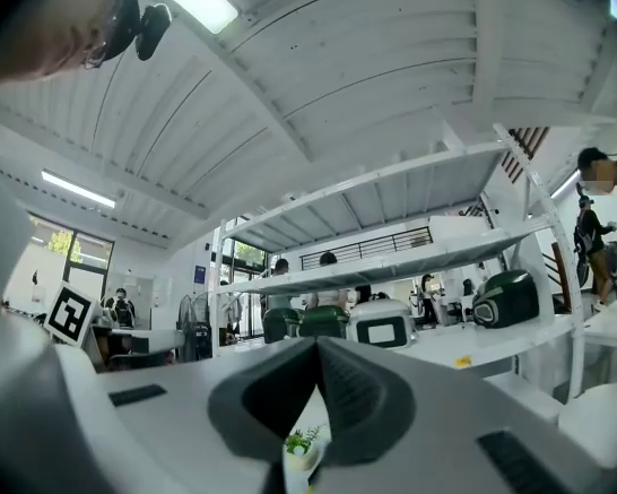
please estimate depth for pixel (192, 129)
Measure in metres. Format: JSON
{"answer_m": 1.35}
Depth reading at pixel (241, 317), in metres? Format: JSON
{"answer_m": 4.58}
what depth is pixel (272, 197) at
Measure in metres. Format: JSON
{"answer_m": 2.15}
What's the distance to pixel (157, 248) from the camera position, in metres? Format: JSON
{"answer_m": 3.24}
What is the distance between the camera and pixel (365, 317), in metres? Format: JSON
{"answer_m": 0.77}
